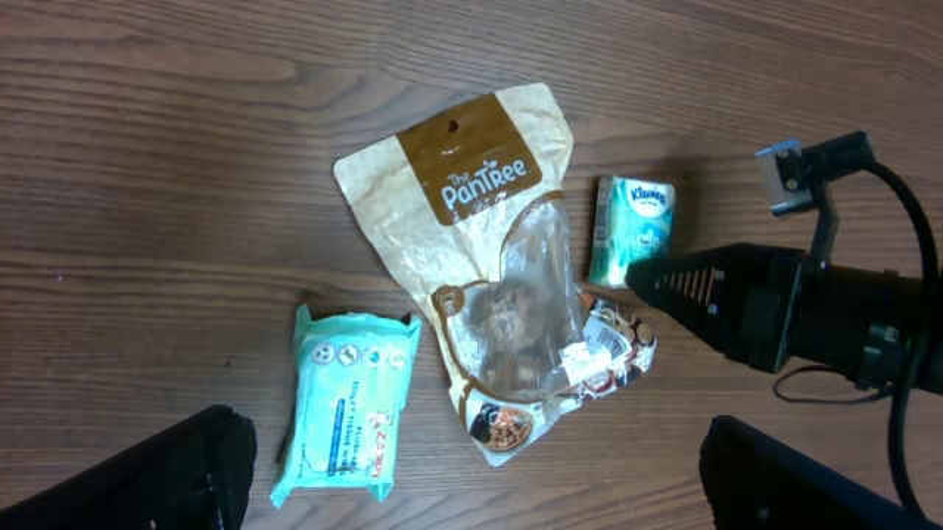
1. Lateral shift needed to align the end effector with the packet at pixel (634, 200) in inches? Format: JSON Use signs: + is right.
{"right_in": 4.3}
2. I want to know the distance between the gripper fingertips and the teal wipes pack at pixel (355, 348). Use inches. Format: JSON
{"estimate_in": 8.3}
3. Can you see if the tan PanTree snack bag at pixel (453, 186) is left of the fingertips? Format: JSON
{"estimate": true}
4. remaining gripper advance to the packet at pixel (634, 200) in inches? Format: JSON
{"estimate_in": 9.4}
